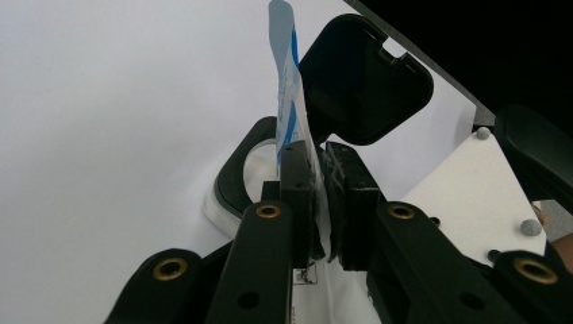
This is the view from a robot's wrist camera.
The distance from the camera to point (181, 203) is 24.1 cm.
The distance from the camera to point (346, 115) is 19.8 cm.
The distance from the camera to point (261, 107) is 30.3 cm.
The distance from the camera to point (35, 200) is 20.4 cm.
The distance from the camera to point (360, 41) is 16.1 cm.
The distance from the camera to point (535, 155) is 36.7 cm.
The estimated depth of point (362, 141) from the camera is 20.7 cm.
A straight line from point (181, 203) to point (346, 115) would be 14.9 cm long.
